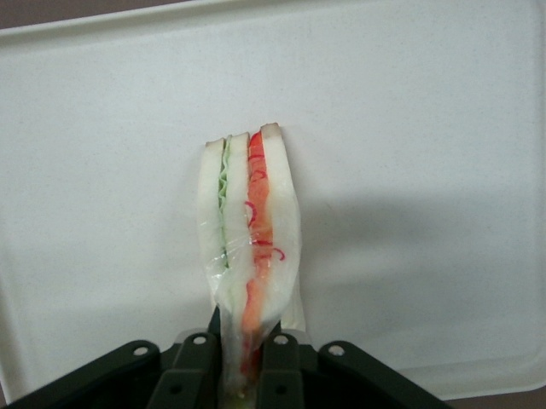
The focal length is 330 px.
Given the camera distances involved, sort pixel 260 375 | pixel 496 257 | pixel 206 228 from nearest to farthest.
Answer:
1. pixel 260 375
2. pixel 206 228
3. pixel 496 257

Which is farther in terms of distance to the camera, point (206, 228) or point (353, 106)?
point (353, 106)

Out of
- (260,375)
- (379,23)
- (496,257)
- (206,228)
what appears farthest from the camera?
(496,257)

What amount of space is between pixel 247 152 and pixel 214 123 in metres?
0.037

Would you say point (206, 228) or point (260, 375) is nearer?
point (260, 375)

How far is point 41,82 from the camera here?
0.200 meters

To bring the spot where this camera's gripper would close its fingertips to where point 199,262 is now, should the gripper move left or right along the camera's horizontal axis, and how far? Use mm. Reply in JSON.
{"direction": "left", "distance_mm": 38}

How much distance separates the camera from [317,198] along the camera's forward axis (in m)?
0.207

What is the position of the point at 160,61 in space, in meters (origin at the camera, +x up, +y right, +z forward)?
(0.089, -0.069, 0.198)

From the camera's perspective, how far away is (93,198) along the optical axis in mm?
211

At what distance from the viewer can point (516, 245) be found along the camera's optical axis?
8.40 inches

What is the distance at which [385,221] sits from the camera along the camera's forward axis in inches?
8.25

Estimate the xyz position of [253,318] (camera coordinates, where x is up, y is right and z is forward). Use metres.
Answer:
(-0.042, -0.008, 0.126)

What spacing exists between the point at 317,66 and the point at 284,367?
167 millimetres

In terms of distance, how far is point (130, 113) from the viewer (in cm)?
20.3

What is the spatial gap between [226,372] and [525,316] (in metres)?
0.211

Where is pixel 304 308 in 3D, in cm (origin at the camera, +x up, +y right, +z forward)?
(-6.5, 1.9, 21.6)

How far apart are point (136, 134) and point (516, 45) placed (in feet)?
0.771

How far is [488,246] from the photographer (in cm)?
21.4

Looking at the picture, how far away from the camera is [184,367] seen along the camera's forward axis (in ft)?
0.330

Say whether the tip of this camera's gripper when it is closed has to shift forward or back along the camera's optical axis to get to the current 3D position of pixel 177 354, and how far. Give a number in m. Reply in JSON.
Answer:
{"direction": "back", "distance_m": 0.053}

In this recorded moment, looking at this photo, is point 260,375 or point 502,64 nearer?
point 260,375

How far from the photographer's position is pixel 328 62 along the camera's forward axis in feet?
0.649

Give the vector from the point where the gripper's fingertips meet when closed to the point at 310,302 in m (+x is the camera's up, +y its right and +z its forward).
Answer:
(-0.009, 0.035, 0.052)

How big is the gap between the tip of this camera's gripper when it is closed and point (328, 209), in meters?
0.082

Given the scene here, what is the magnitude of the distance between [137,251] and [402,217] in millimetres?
172

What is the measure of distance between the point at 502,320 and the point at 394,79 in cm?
17.5
